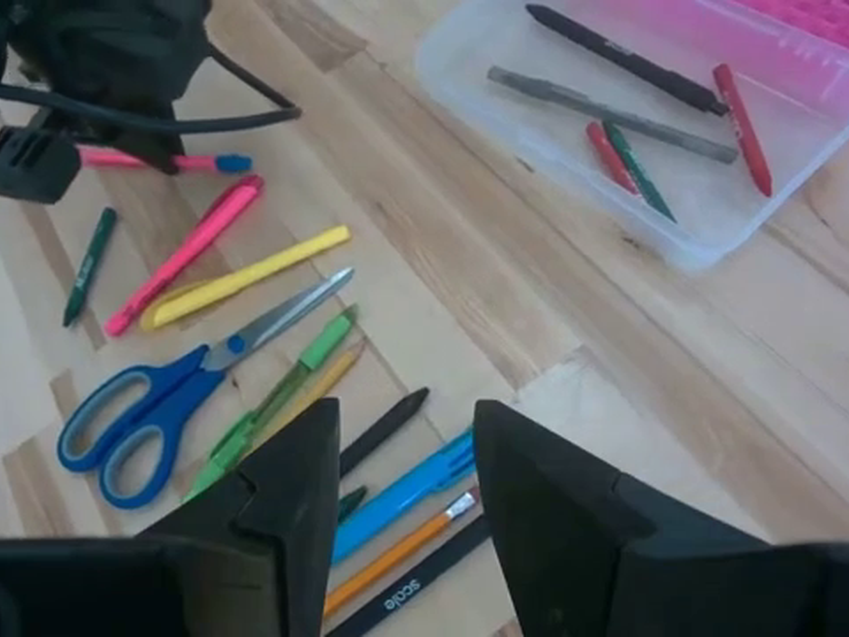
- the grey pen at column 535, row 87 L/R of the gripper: right
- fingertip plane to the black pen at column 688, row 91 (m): 0.259
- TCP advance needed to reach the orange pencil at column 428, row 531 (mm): 125
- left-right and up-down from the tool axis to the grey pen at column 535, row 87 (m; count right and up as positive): [0.102, 0.068]
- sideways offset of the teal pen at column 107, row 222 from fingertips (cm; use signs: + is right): -18.0
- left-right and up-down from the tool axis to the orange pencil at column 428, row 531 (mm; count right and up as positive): [25, -132]
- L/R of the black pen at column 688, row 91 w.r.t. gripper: right
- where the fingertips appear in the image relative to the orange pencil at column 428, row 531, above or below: above
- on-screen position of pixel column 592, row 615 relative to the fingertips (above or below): below
